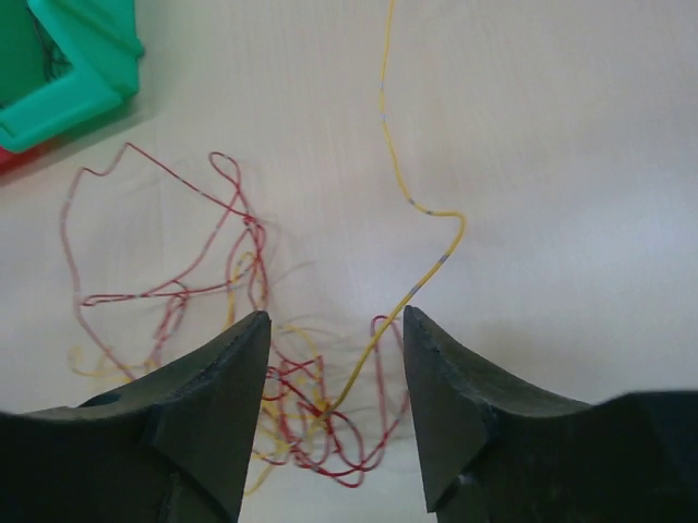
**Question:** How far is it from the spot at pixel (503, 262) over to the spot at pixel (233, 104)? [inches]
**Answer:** 8.0 in

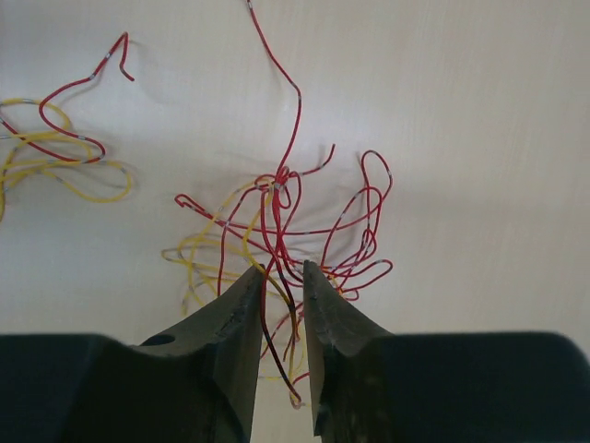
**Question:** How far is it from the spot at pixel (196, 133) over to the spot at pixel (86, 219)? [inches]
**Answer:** 3.0 in

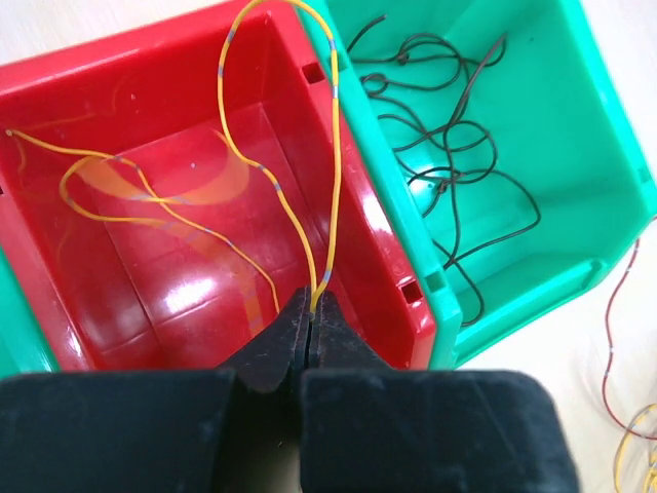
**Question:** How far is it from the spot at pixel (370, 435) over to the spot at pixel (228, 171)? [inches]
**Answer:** 7.7 in

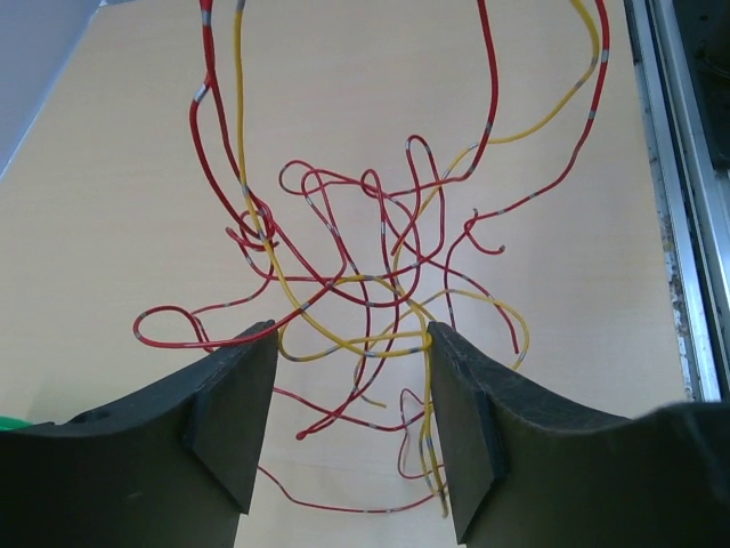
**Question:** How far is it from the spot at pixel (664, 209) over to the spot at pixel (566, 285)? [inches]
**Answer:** 3.7 in

